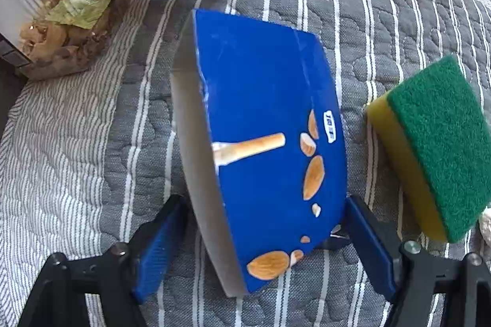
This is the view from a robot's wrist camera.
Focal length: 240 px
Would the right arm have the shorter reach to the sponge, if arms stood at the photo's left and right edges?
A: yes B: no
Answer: A
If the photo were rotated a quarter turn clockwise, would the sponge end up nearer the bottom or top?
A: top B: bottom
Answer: B
